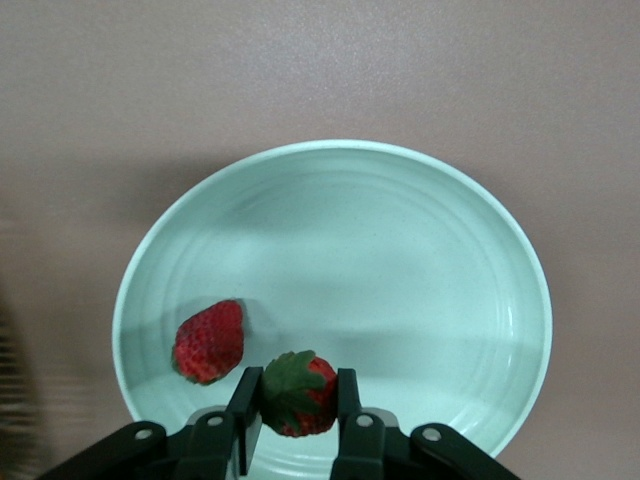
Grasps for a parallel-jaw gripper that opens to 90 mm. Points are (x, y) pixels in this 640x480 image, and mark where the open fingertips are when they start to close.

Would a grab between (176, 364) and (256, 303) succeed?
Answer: Yes

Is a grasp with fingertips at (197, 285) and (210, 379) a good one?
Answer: Yes

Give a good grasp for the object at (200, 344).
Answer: [[162, 337], [266, 344]]

